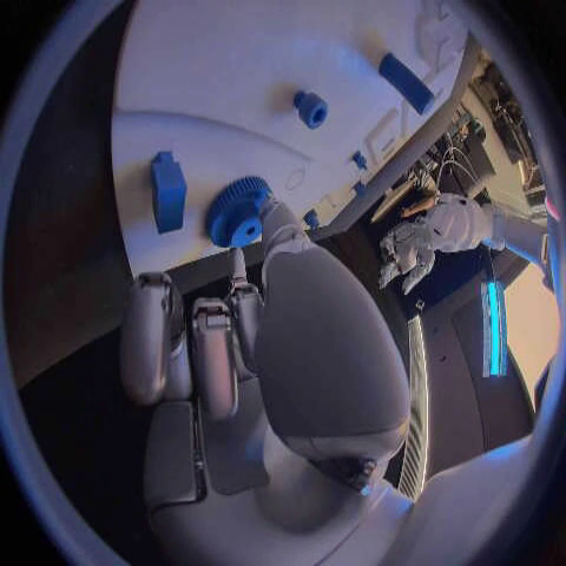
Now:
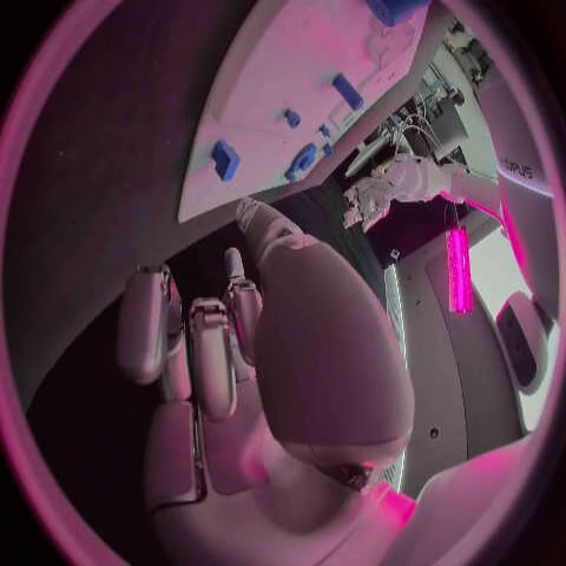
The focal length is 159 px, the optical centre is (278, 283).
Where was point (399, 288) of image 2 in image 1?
[423, 342]
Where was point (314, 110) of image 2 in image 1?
[347, 118]
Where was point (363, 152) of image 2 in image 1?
[390, 197]
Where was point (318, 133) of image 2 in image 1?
[351, 163]
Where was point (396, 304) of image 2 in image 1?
[420, 359]
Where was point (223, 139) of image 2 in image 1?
[173, 151]
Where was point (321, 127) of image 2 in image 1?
[355, 156]
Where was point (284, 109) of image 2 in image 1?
[296, 90]
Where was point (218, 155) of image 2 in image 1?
[159, 179]
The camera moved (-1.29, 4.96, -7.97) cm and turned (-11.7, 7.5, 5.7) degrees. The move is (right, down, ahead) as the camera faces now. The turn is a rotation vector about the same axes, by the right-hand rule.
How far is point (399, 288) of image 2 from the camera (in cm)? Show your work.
In image 1: (423, 342)
Lens distortion: too large to triangulate
Estimated depth ≈ 206.0 cm
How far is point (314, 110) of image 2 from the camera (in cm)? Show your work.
In image 1: (347, 118)
Lens distortion: too large to triangulate
Estimated depth ≈ 15.8 cm
